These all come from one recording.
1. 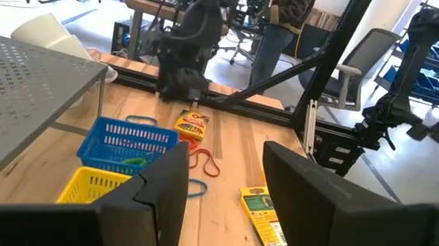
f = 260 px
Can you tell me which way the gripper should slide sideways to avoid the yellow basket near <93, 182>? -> right
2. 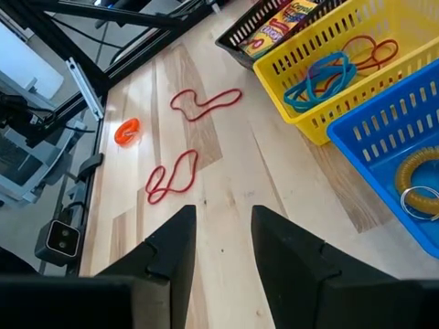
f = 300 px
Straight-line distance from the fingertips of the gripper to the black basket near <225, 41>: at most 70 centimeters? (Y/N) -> Y
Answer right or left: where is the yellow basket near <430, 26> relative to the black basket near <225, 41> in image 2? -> right
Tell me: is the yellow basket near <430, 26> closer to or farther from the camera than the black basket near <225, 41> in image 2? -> closer
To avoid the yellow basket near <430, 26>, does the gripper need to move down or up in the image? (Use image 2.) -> down
